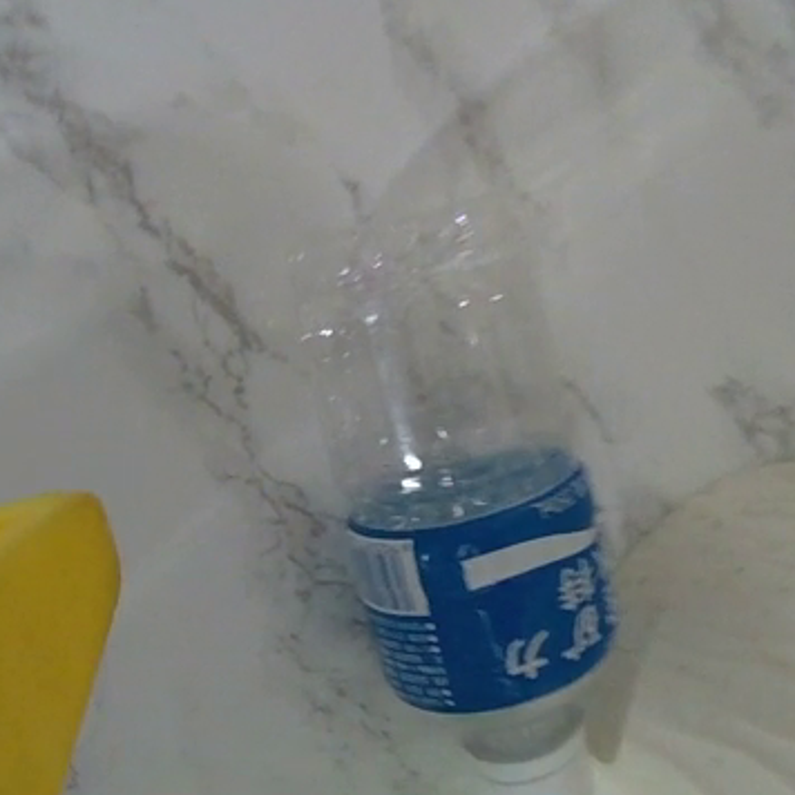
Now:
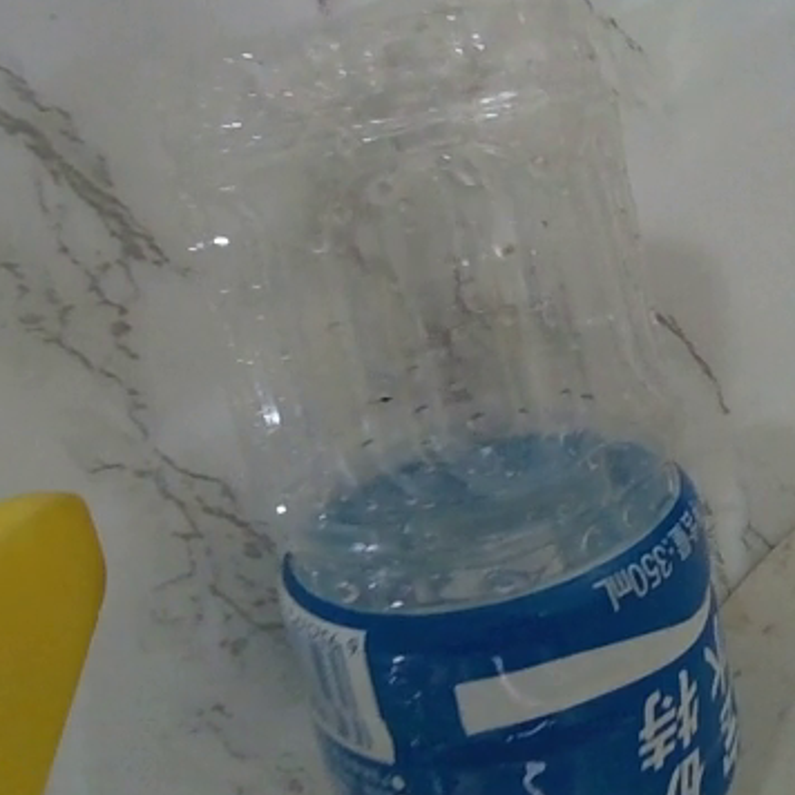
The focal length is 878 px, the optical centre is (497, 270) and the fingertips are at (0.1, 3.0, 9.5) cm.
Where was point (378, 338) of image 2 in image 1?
[402, 396]
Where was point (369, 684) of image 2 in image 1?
[415, 567]
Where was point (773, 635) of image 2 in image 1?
[645, 583]
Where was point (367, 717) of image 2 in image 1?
[412, 589]
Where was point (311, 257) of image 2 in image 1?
[373, 352]
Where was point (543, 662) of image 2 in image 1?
[509, 546]
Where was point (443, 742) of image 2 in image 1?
[457, 596]
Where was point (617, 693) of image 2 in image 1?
[547, 566]
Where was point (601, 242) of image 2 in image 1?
[530, 335]
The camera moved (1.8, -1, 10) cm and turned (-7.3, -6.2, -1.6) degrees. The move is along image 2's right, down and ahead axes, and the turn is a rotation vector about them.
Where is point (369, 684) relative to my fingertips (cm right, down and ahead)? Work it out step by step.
In image 1: (415, 567)
Lens distortion: small
Without the rotation = (415, 567) rotated by (7.3, 6.2, 1.6) degrees = (505, 445)
Disparity in y = 445 - 684 = -239 px
Pixels from centre = 445 - 270 = 175 px
Depth = (focal length × move down - pixels from centre × move ahead) / disparity = (878 × (-1) - 175 × 10) / (-239) = (-878 - 1750) / (-239) = -2628 / (-239) = 11.0 cm
Right of the camera = (x - centre x) × depth / focal length = (369 - 497) × 11.0 / 878 = -1.6 cm
Down from the camera = (y - centre y) × depth / focal length = (684 - 270) × 11.0 / 878 = 5.2 cm
Offset = (right, down, depth) - fingertips = (-1.6, 5.2, 11.0) - (0.1, 3.0, 9.5) = (-1.7, 2.2, 1.5) cm
Between the fingers? no
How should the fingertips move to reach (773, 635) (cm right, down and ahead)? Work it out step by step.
In image 1: (645, 583)
Lens distortion: small
Without the rotation = (645, 583) rotated by (7.3, 6.2, 1.6) degrees = (730, 473)
Disparity in y = 473 - 635 = -162 px
Pixels from centre = 473 - 270 = 203 px
Depth = (focal length × move down - pixels from centre × move ahead) / disparity = (878 × (-1) - 203 × 10) / (-162) = (-878 - 2030) / (-162) = -2908 / (-162) = 18.0 cm
Right of the camera = (x - centre x) × depth / focal length = (773 - 497) × 18.0 / 878 = 5.7 cm
Down from the camera = (y - centre y) × depth / focal length = (635 - 270) × 18.0 / 878 = 7.5 cm
Offset = (right, down, depth) - fingertips = (5.7, 7.5, 18.0) - (0.1, 3.0, 9.5) = (5.6, 4.5, 8.5) cm
Between the fingers? no
